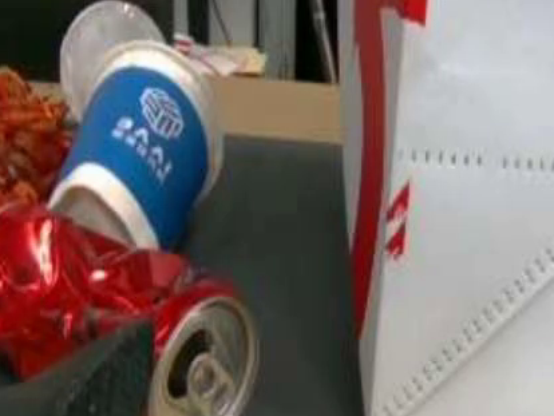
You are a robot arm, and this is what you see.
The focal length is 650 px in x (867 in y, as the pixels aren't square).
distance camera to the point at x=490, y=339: 24 cm
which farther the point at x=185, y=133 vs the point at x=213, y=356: The point at x=185, y=133
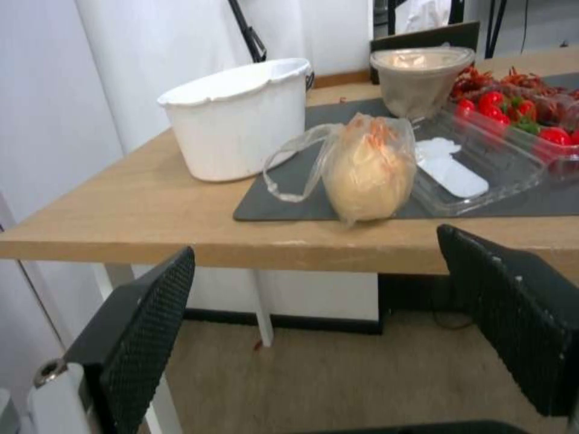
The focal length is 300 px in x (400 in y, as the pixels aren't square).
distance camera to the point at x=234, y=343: 115 cm
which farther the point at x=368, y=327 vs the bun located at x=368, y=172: The point at x=368, y=327
